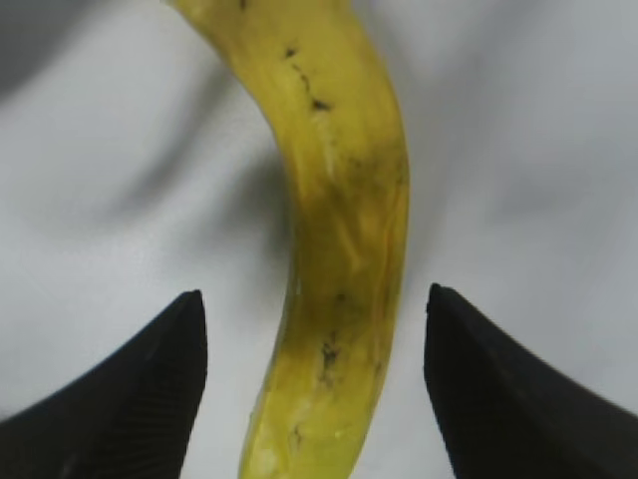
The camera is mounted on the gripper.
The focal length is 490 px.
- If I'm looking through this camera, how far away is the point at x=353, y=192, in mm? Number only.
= 120
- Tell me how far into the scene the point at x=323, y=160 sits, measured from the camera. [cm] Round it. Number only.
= 12
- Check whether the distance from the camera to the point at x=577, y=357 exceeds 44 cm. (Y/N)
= N
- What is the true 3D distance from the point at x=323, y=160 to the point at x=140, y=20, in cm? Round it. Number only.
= 8
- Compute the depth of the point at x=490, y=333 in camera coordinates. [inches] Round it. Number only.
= 4
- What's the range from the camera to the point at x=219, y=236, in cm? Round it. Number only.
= 17
